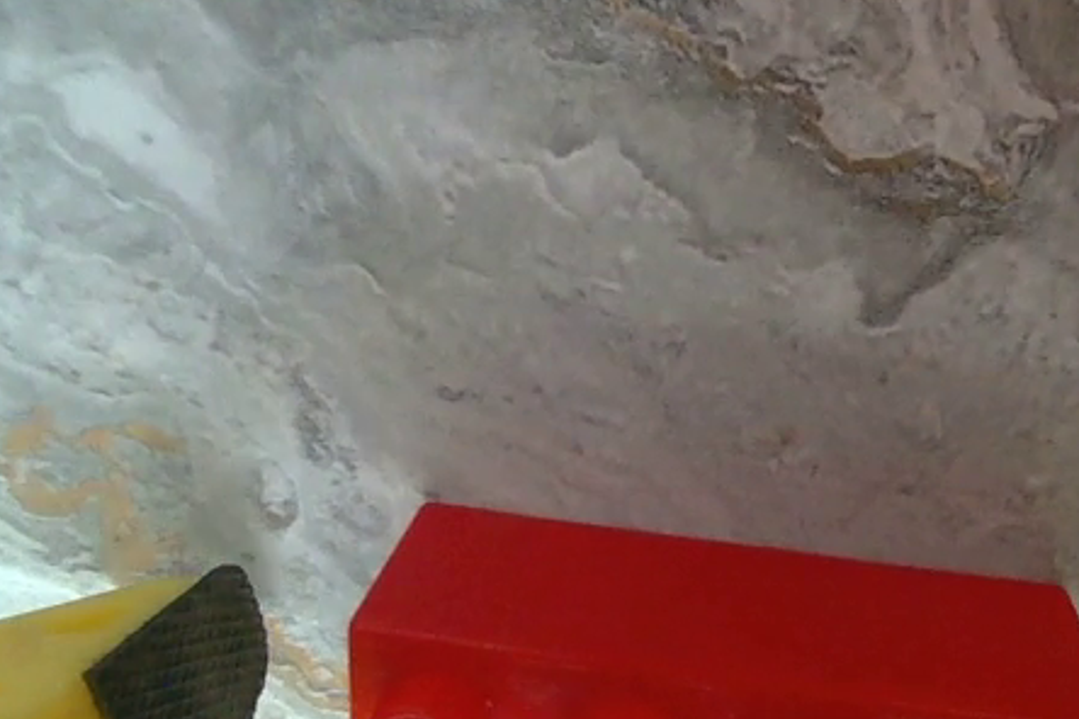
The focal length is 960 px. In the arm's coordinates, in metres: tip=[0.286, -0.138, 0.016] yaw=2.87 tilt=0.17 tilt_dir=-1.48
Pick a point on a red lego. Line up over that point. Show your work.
Red lego: at (574, 688)
Where the gripper would land: (693, 634)
Gap right in the image ~ -0.009 m
Gap up in the image ~ 0.006 m, after correcting for the viewing angle (in raw pixels, the point is below the landing spot)
Image right, in the arm's axes = (cos(yaw), sin(yaw)) = (cos(2.87), sin(2.87)) = (-0.963, 0.268)
Image up, in the arm's axes = (-sin(yaw), cos(yaw)) = (-0.268, -0.963)
Move = gap right * image right + gap up * image up = -0.009 * (-0.963, 0.268) + 0.006 * (-0.268, -0.963) = (0.007, -0.008) m
New position = tip + move = (0.286, -0.138) + (0.007, -0.008) = (0.293, -0.146) m
Length of the move = sqrt(0.007**2 + (-0.008)**2) = 0.011 m
Lined up before the move (within 0.02 m)? 0.011 < 0.02, so yes
